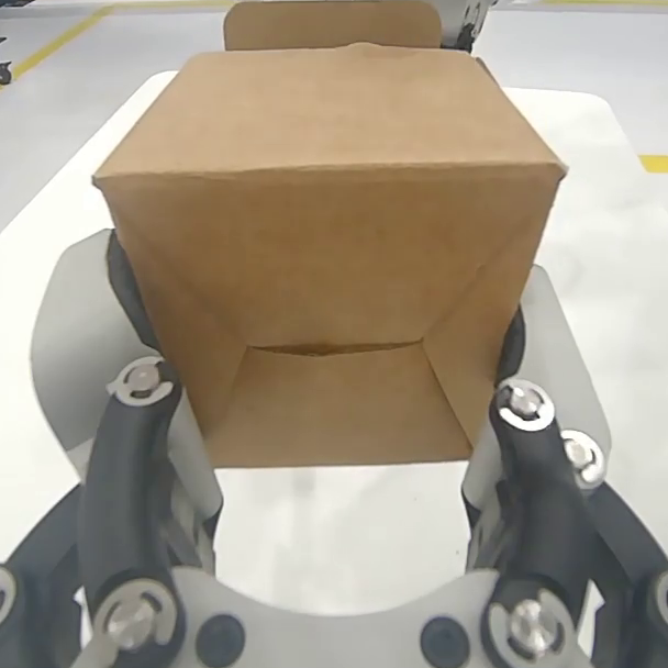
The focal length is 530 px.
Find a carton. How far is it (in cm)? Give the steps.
Position in the image: (325, 232)
Edge pixels: (131, 263), (537, 247)
Apparent size = sqrt((537 - 131)^2 + (263 - 247)^2) = 406 px
Real size ≈ 7.4 cm
Depth = focal length * real size / apparent size = 530 * 7.4 / 406 = 9.7 cm
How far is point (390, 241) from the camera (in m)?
0.093
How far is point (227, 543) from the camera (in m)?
0.264
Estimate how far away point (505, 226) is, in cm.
9.3
